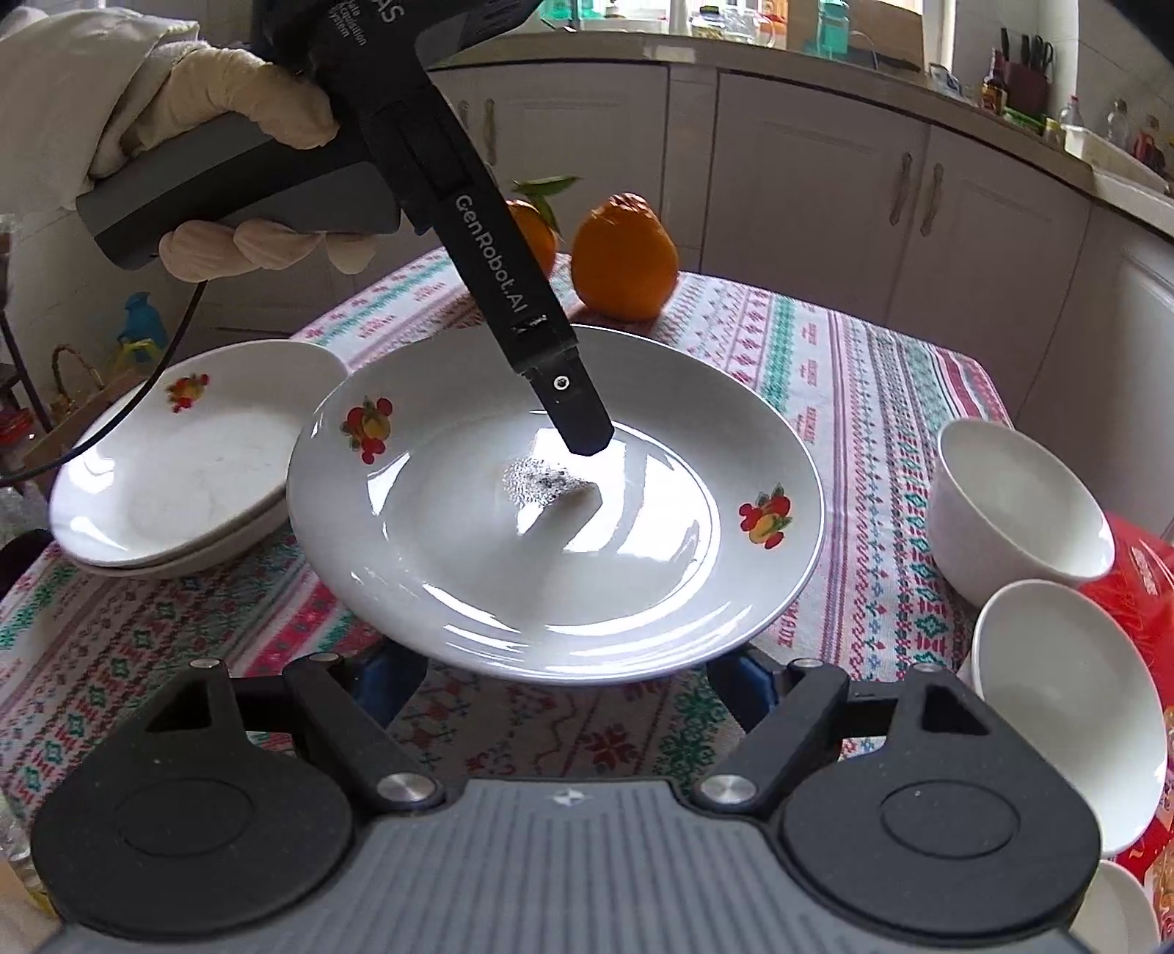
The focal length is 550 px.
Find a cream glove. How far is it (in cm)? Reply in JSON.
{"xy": [241, 109], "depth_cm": 11.4}
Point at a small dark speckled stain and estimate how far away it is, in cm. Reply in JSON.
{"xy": [542, 481], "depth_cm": 18.5}
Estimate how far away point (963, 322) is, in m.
0.81
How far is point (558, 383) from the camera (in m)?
0.17
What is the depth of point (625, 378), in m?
0.21
